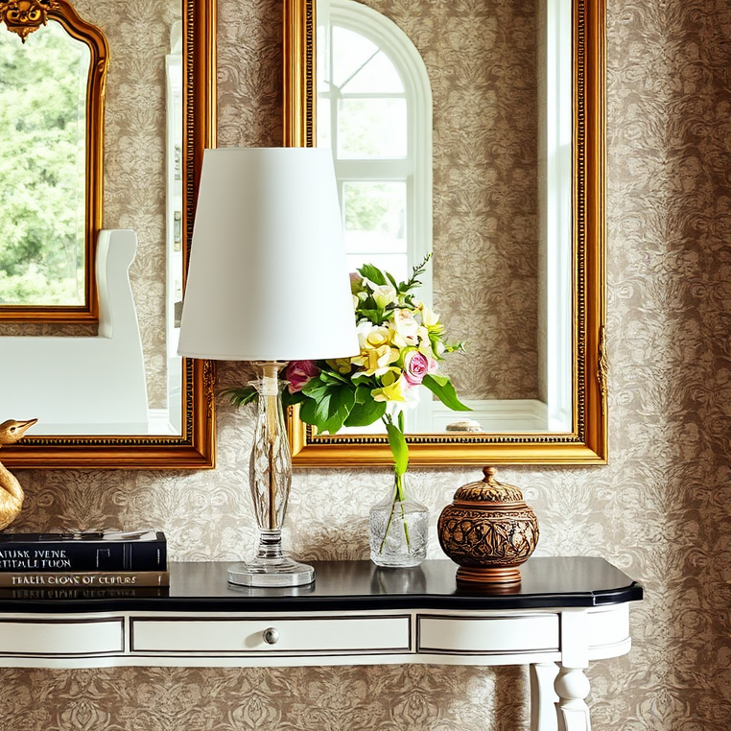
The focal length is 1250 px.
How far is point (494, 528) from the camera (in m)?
2.574
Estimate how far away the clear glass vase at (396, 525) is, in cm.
273.4
